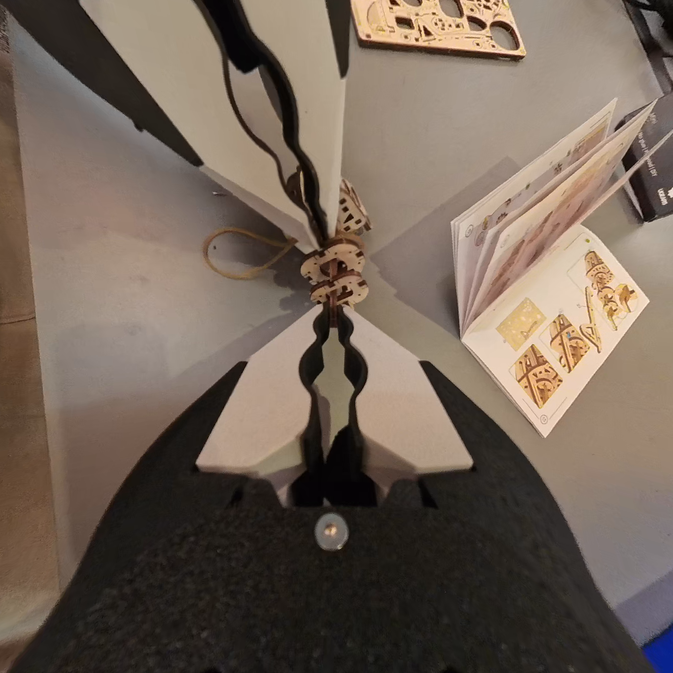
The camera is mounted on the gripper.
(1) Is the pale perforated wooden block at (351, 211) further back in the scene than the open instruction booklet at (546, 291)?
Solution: No.
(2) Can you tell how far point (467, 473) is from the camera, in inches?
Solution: It's 2.5in away.
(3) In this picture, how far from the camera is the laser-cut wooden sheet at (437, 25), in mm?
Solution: The depth is 250mm.
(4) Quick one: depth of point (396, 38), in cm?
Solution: Its depth is about 23.6cm.
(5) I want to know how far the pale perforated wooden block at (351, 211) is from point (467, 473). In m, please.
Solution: That's roughly 0.130m.
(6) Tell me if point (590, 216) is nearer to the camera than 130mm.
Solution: No.
